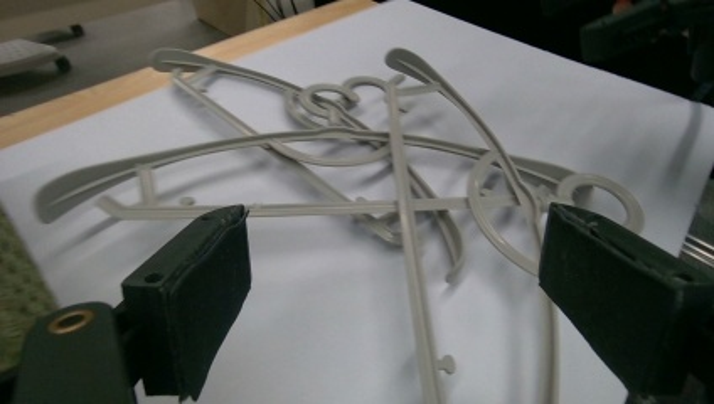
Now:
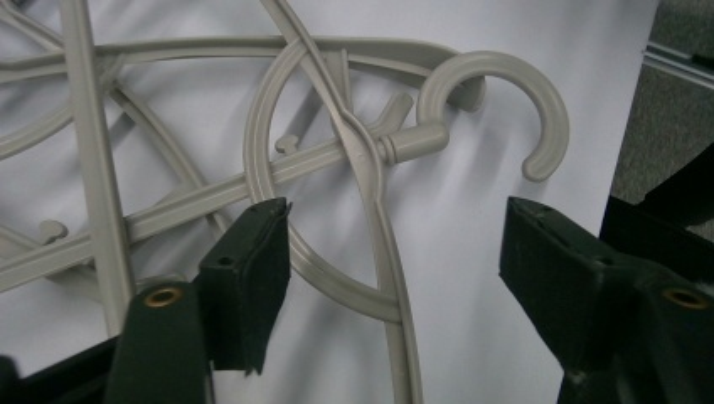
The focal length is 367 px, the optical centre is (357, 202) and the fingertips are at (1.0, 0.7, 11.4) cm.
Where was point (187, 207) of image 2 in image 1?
[434, 204]
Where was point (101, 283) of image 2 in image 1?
[402, 224]
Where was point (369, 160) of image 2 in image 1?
[532, 207]
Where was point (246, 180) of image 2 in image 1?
[468, 201]
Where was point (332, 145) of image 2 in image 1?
[509, 198]
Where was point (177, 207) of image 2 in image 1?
[430, 202]
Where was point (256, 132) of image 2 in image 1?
[472, 183]
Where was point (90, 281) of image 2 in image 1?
[374, 224]
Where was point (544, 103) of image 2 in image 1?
[629, 205]
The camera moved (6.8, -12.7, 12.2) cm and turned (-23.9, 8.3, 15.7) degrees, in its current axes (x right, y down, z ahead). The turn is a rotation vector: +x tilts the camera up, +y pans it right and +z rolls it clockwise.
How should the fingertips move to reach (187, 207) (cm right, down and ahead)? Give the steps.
Same point in image 1: (434, 204)
Lens distortion: small
With the camera's turn undone = (434, 204) rotated by (23.9, -8.3, -15.7) degrees = (360, 29)
Parallax in y = 29 − 207 = -178 px
Pixels from centre = 29 − 202 = -173 px
Depth = (focal length × move down − pixels from centre × move ahead) / parallax = (367 × (-12.7) − (-173) × 12.2) / (-178) = (-4660.9 − (-2110.6)) / (-178) = -2550.3 / (-178) = 14.3 cm
Right of the camera = (x − centre x) × depth / focal length = (187 − 357) × 14.3 / 367 = -6.6 cm
Down from the camera = (y − centre y) × depth / focal length = (207 − 202) × 14.3 / 367 = 0.2 cm
From the fingertips = (right, down, depth) − fingertips = (-6.6, 0.2, 14.3) − (1.0, 0.7, 11.4) = (-7.6, -0.5, 2.9) cm
If I closed now, would that point be between the fingertips? no
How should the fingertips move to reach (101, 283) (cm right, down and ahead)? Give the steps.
Same point in image 1: (402, 224)
Lens distortion: small
With the camera's turn undone = (402, 224) rotated by (23.9, -8.3, -15.7) degrees = (332, 61)
Parallax in x = 332 − 101 = 231 px
Pixels from centre = 332 − 357 = -25 px
Depth = (focal length × move right − pixels from centre × move ahead) / parallax = (367 × 6.8 − (-25) × 12.2) / 231 = (2495.6 − (-305)) / 231 = 2800.6 / 231 = 12.1 cm
Right of the camera = (x − centre x) × depth / focal length = (101 − 357) × 12.1 / 367 = -8.4 cm
Down from the camera = (y − centre y) × depth / focal length = (283 − 202) × 12.1 / 367 = 2.7 cm
From the fingertips = (right, down, depth) − fingertips = (-8.4, 2.7, 12.1) − (1.0, 0.7, 11.4) = (-9.4, 2.0, 0.7) cm
If I closed now, would that point be between the fingertips? no
